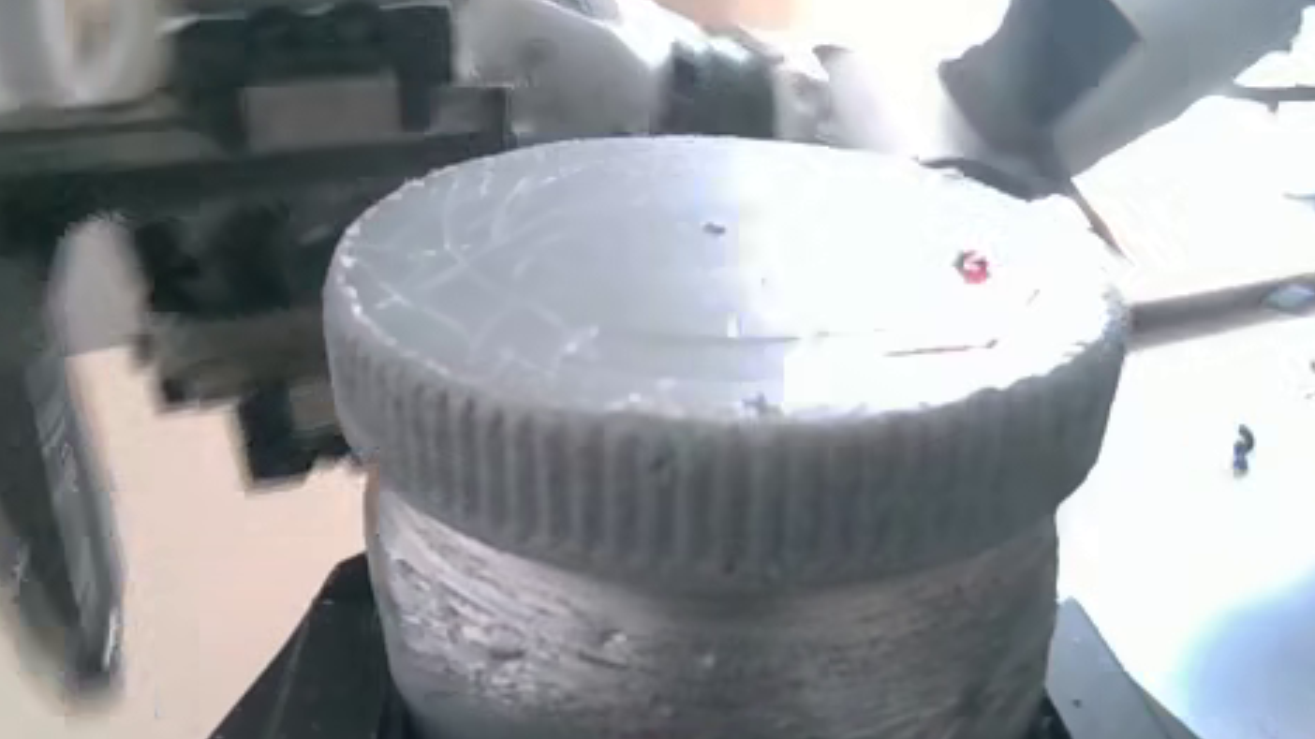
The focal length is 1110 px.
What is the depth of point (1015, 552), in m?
0.061
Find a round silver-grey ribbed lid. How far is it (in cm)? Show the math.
Position in the image: (687, 363)
Edge pixels: (332, 362), (1119, 362)
Size in the image = 1119 − 332 = 787 px
Real size ≈ 4.3 cm
Distance = focal length × real size / size in the image = 1110 × 4.3 / 787 = 6.1 cm
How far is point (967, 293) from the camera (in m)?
0.063
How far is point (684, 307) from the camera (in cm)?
6.1
